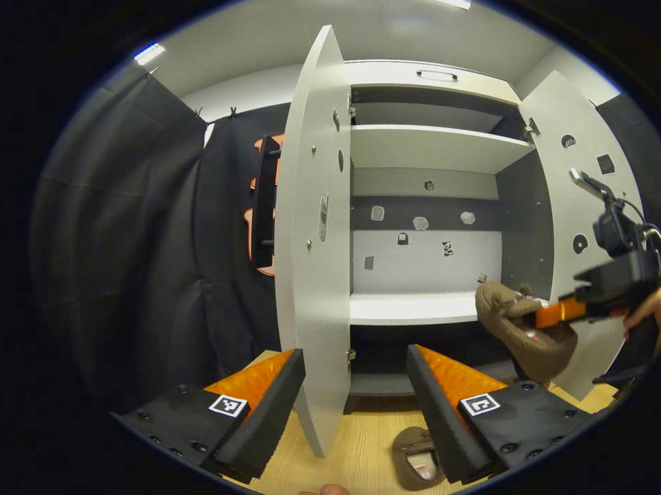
Tell me the distance from the viewpoint to point (173, 196). Write numbers in words.
Seventy-eight centimetres.
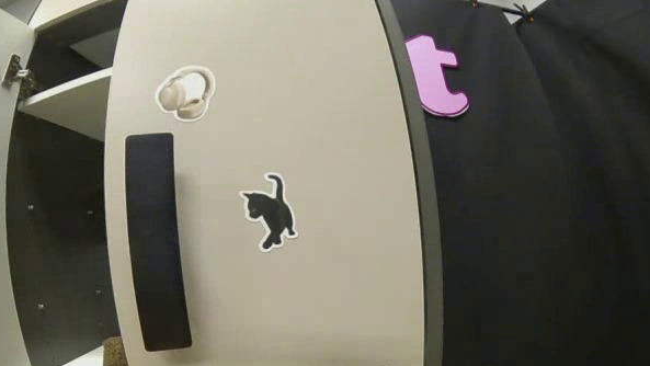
Tell me the distance from the viewpoint to point (449, 171). Write numbers in words.
Eighty-six centimetres.
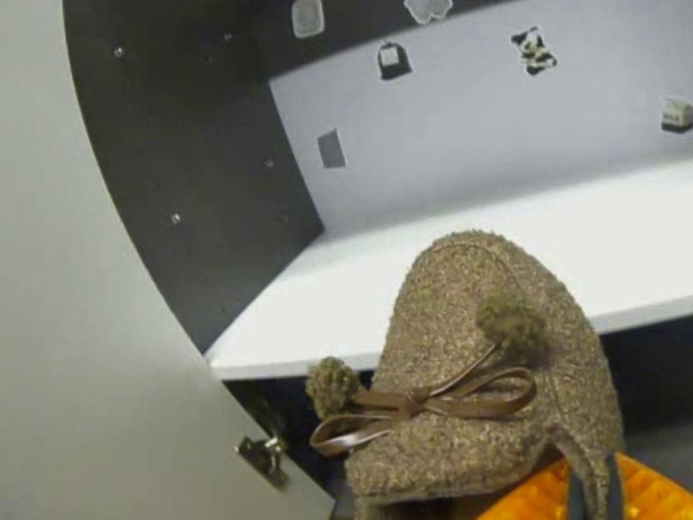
Tell me the distance from the viewpoint to point (656, 343). Write numbers in words.
Forty-eight centimetres.
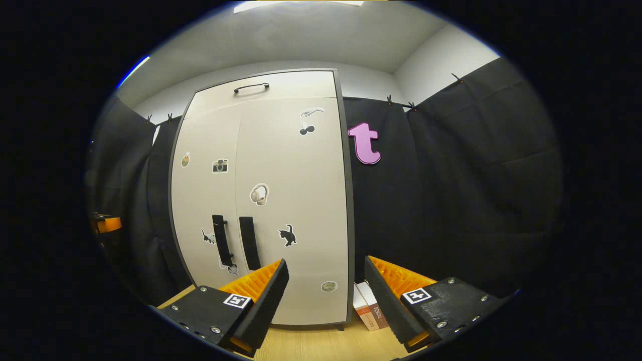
Tell me the distance from the viewpoint to point (456, 182). Write numbers in words.
Seventy centimetres.
